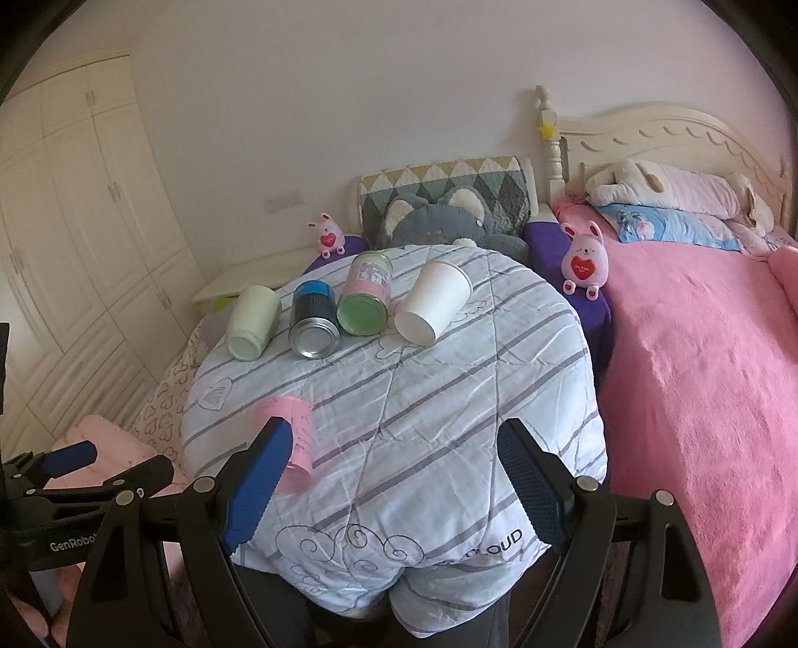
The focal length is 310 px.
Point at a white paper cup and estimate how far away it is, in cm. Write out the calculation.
Location: (439, 293)
Edge pixels: (410, 341), (455, 266)
Span in the image = √((455 − 410)² + (341 − 266)²) = 87 px
True span ≈ 10.5 cm
Distance = focal length × true span / span in the image = 310 × 10.5 / 87 = 37.4 cm
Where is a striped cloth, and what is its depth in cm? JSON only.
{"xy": [411, 507], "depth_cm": 20.9}
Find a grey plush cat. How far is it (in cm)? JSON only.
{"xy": [461, 215], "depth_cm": 97.5}
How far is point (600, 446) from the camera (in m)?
0.263
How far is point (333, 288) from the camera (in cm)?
53.8
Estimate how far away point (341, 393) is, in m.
0.330
